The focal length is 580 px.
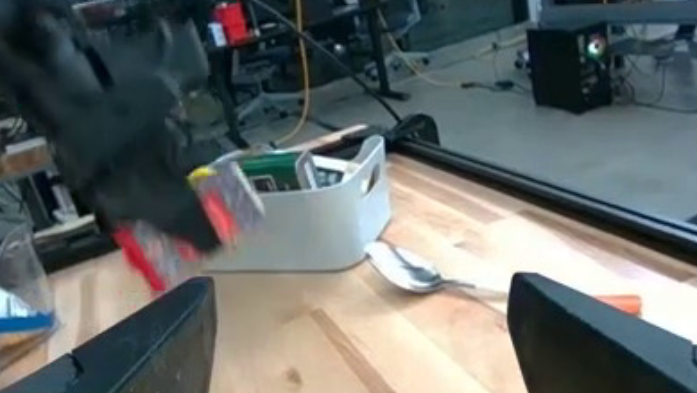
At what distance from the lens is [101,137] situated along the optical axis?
0.905 ft

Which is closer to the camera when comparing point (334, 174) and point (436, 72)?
point (334, 174)

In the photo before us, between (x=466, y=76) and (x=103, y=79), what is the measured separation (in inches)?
189.61

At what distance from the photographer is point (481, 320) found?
0.412 meters

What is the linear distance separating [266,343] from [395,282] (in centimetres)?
11.1

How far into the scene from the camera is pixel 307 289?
19.97 inches

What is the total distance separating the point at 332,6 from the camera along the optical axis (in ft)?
15.352

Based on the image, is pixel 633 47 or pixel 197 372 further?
pixel 633 47

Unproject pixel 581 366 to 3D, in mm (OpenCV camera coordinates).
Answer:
(35, 26, 88)

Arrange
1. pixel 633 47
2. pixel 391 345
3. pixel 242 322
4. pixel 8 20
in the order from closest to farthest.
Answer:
pixel 8 20, pixel 391 345, pixel 242 322, pixel 633 47

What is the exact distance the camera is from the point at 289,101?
4.976m

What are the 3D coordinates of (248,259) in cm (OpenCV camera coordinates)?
(-9.6, 6.0, 55.2)

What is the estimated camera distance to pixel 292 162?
50.1 centimetres

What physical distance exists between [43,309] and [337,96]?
4.604 meters

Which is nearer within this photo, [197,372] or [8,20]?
[197,372]

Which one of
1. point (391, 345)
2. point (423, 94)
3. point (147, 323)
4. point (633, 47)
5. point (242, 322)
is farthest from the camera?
point (423, 94)

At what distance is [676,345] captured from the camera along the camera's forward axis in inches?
3.12

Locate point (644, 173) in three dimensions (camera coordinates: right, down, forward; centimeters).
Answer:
(132.2, -10.3, 267.3)

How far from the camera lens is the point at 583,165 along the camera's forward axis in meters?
2.880

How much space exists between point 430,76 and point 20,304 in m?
4.975

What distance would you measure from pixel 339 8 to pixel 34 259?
4.392 meters

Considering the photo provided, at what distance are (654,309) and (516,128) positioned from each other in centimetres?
336.1

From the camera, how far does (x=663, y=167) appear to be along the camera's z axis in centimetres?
267.2
